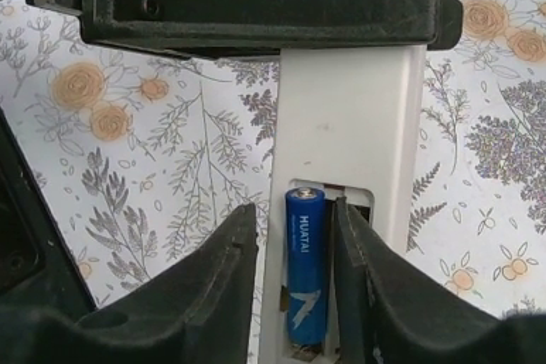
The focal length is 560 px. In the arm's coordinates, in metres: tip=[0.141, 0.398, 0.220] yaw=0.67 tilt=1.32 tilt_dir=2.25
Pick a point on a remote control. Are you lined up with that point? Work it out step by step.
Remote control: at (355, 106)
Spot straight below the gripper: (295, 218)
Offset right in the image ≈ 0.015 m
Offset up in the image ≈ 0.021 m
Image right, in the arm's axes = (cos(yaw), sin(yaw)) = (cos(0.67), sin(0.67)) = (0.784, 0.621)
Image up, in the arm's axes = (-sin(yaw), cos(yaw)) = (-0.621, 0.784)
Move = offset right * image right + offset up * image up = 0.015 * (0.784, 0.621) + 0.021 * (-0.621, 0.784) = (-0.001, 0.026) m
New position = tip + move = (0.141, 0.398) + (-0.001, 0.026) = (0.140, 0.424) m
Distance to move = sqrt((-0.001)^2 + 0.026^2) = 0.026 m
Lined up (within 0.02 m)? 0.026 >= 0.02, so no
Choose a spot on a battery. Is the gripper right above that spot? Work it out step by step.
Battery: at (306, 262)
Spot straight below the gripper: (295, 218)
Offset right in the image ≈ 0.003 m
Offset up in the image ≈ -0.012 m
Image right, in the arm's axes = (cos(yaw), sin(yaw)) = (cos(0.67), sin(0.67)) = (0.784, 0.621)
Image up, in the arm's axes = (-sin(yaw), cos(yaw)) = (-0.621, 0.784)
Move = offset right * image right + offset up * image up = 0.003 * (0.784, 0.621) + (-0.012) * (-0.621, 0.784) = (0.010, -0.008) m
New position = tip + move = (0.141, 0.398) + (0.010, -0.008) = (0.151, 0.390) m
Distance to move = sqrt(0.010^2 + (-0.008)^2) = 0.013 m
Lined up (within 0.02 m)? 0.013 < 0.02, so yes
